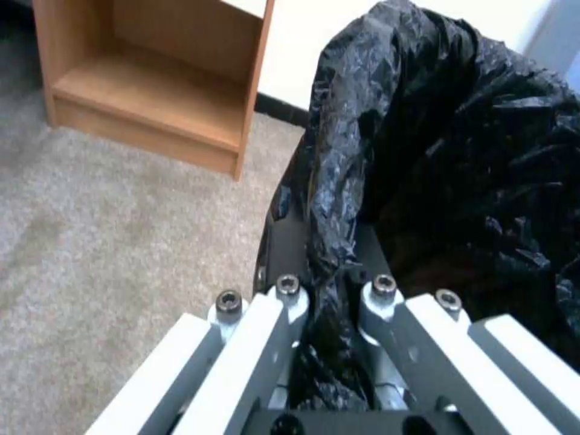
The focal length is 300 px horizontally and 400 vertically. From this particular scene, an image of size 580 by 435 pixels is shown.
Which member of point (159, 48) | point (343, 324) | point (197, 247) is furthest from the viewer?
point (159, 48)

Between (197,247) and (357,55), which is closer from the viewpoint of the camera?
(357,55)

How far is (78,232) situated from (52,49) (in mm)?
286

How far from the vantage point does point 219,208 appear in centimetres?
61.3

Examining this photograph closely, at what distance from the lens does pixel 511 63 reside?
165 mm

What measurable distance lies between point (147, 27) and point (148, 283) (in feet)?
1.959

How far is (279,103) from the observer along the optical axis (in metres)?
0.949

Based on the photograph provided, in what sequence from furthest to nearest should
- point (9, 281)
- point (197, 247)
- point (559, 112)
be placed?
point (197, 247)
point (9, 281)
point (559, 112)

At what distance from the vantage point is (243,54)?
84.8cm

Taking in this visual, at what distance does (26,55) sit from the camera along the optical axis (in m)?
0.702

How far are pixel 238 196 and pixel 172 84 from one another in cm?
28.4

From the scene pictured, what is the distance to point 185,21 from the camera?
0.796 meters

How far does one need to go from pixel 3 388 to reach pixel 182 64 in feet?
2.233

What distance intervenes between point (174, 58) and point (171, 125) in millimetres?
287

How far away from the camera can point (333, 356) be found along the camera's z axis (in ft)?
0.300

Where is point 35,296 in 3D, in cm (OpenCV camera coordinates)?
(-33.9, 8.0, 38.4)

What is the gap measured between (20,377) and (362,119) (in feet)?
1.398

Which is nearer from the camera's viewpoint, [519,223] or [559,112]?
[559,112]

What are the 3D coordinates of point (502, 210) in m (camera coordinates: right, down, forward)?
(0.145, -0.003, 0.203)

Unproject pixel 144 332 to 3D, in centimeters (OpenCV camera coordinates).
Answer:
(-20.5, 12.1, 40.4)

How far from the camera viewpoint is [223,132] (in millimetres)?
672

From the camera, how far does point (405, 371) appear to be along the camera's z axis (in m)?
0.079

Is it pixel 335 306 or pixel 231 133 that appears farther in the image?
pixel 231 133
